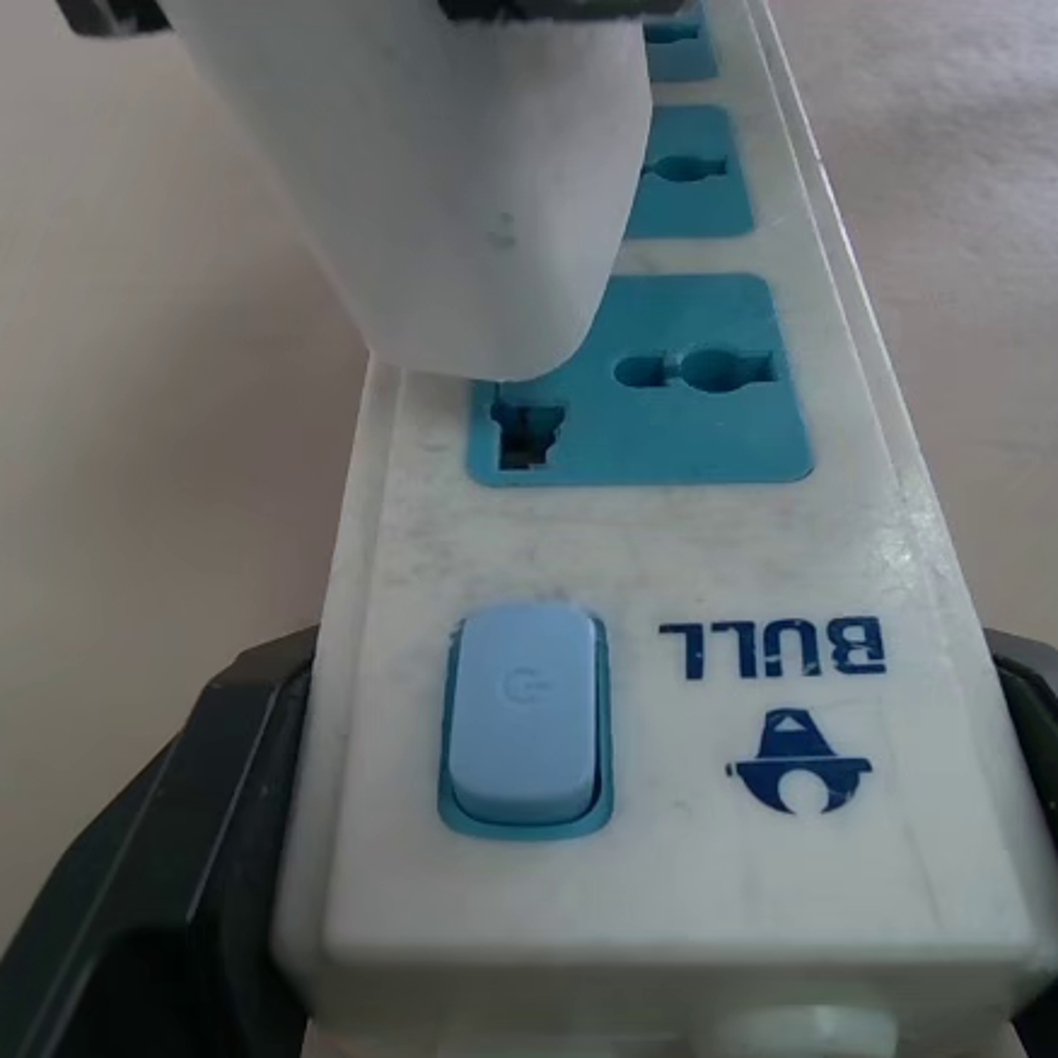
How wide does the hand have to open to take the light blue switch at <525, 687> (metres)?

Approximately 0.011 metres

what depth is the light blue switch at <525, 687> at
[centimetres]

Approximately 7.3 centimetres

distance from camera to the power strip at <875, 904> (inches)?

Approximately 2.5 inches

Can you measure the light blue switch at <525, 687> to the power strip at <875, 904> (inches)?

Approximately 1.1 inches

